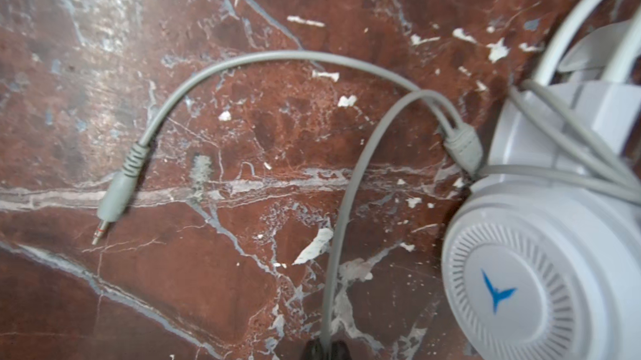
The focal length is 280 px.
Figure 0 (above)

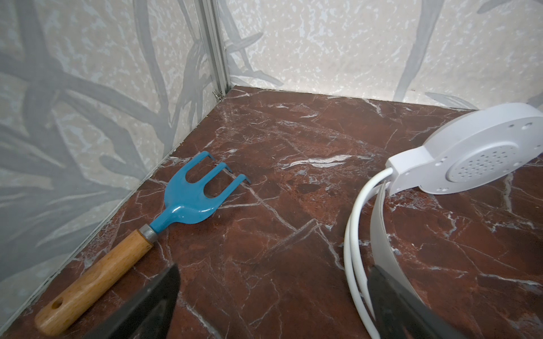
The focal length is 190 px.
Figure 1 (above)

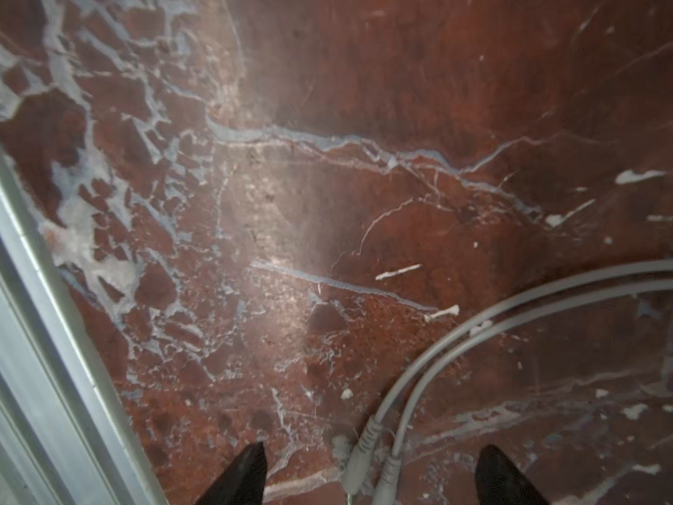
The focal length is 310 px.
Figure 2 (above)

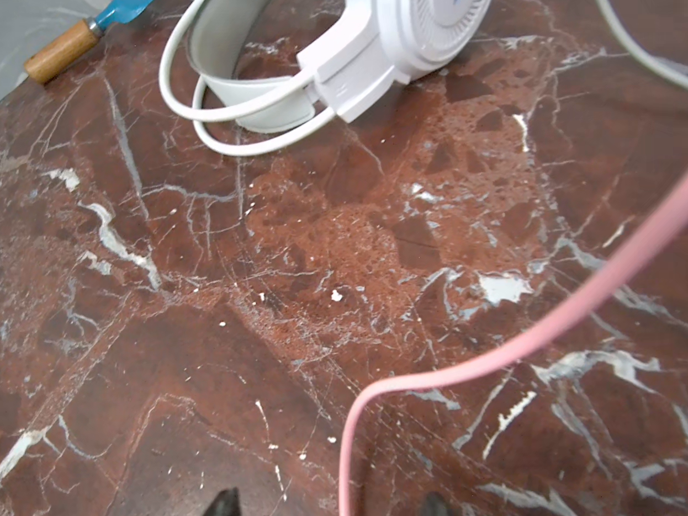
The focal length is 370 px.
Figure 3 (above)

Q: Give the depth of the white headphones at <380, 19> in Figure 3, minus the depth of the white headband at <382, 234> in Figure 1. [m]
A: 0.038 m
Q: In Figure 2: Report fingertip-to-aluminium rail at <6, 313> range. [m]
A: 0.145 m
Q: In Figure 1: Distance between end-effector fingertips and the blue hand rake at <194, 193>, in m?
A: 0.143 m
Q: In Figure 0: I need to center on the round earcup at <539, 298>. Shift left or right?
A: right
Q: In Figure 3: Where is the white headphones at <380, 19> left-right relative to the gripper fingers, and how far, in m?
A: right by 0.032 m
